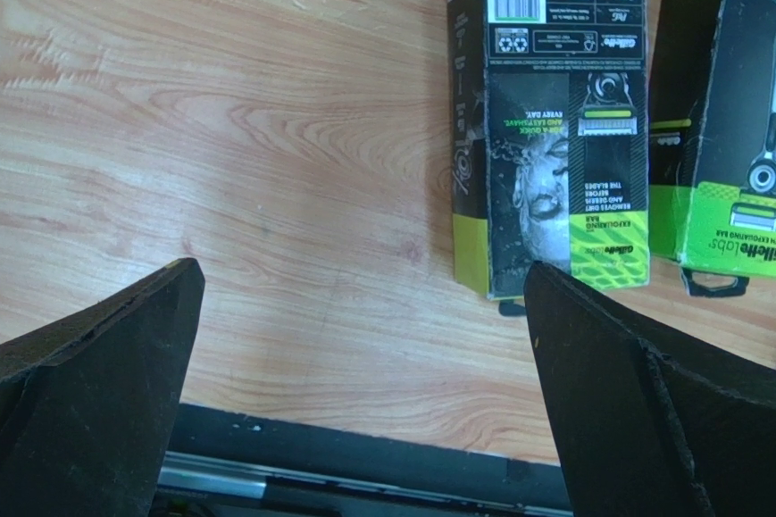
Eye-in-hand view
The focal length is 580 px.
Tell me if the box at <546, 15> is on the left or right side of the fingertips as seen in the image.
(A) right
(B) left

(A) right

Does forward motion of 43 centimetres put the gripper's fingertips on the near side of the point level with the box at <546, 15>?
(A) Yes
(B) No

(B) No

